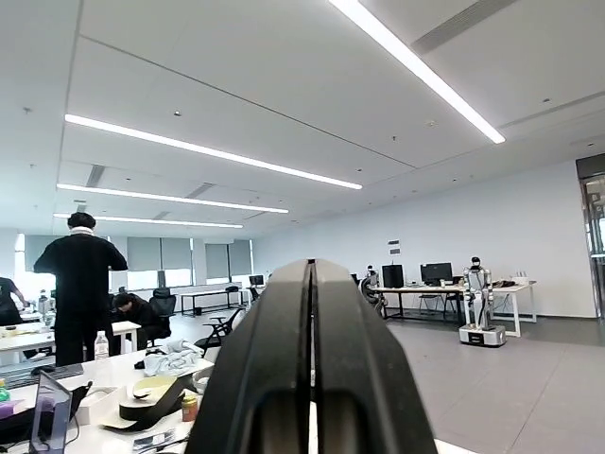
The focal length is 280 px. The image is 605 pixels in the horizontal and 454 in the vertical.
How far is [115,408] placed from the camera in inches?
40.76

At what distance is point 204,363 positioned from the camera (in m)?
1.374

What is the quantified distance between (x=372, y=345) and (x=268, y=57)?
2.460 metres

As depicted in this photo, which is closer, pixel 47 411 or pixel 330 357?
pixel 330 357

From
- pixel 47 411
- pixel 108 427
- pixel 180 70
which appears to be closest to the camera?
pixel 47 411

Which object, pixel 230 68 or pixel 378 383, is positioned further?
pixel 230 68

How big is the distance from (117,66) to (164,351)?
2.010 meters

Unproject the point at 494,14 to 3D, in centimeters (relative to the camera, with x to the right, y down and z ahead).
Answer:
(117.5, -147.6, 179.4)

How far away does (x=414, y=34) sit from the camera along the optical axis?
1.925 m

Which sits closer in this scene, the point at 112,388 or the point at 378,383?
the point at 378,383

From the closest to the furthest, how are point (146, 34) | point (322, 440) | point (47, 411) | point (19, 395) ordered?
1. point (322, 440)
2. point (47, 411)
3. point (19, 395)
4. point (146, 34)

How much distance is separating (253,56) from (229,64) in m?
0.200

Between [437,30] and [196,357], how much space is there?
2.480 m

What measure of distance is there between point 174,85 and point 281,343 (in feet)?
9.136

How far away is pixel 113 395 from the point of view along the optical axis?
1054mm

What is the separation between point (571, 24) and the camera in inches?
72.54

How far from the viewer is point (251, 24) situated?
1.807 m

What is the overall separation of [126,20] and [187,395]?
213.2cm

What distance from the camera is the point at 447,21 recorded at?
183.1 cm

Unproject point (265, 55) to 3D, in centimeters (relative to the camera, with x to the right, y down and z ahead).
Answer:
(-31.0, -137.8, 205.3)

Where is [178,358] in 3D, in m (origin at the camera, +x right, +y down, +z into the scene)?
(-0.646, 0.547, 1.424)

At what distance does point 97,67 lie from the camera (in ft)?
6.721

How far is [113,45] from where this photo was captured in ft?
6.181
